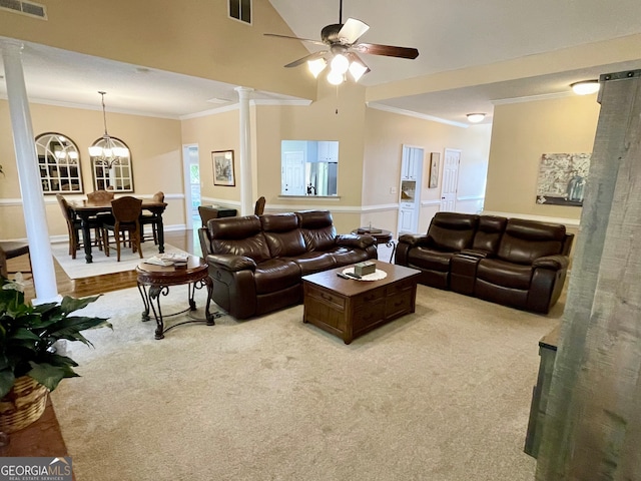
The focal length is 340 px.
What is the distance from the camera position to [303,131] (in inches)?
249

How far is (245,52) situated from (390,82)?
2389 millimetres

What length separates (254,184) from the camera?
646 centimetres

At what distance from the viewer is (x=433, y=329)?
3297 millimetres

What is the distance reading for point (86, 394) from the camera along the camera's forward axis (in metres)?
2.29

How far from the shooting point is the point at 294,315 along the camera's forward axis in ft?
11.7

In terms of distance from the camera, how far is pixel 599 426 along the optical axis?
3.87 feet

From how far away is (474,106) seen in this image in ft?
20.7

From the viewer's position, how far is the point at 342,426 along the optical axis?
2033 millimetres

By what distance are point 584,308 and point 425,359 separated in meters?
1.75

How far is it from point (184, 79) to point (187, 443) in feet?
14.9

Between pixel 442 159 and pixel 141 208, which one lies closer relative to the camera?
pixel 141 208

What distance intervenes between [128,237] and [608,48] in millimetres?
7713

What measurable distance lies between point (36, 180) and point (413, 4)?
468cm

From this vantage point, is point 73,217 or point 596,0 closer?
point 596,0

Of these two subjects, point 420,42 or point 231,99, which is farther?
point 231,99

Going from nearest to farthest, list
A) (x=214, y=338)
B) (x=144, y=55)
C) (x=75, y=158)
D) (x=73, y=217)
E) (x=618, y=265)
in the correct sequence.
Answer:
(x=618, y=265)
(x=214, y=338)
(x=144, y=55)
(x=73, y=217)
(x=75, y=158)

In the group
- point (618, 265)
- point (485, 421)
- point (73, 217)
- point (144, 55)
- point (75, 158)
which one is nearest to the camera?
point (618, 265)

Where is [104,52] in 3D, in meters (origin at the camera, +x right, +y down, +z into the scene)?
(-2.42, -2.10, 3.78)

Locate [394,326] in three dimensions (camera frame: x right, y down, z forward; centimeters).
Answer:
(73, 85, 335)

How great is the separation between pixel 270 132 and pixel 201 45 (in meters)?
2.00

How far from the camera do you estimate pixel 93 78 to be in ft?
15.7

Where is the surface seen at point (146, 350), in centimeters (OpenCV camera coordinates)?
(-146, 92, 285)
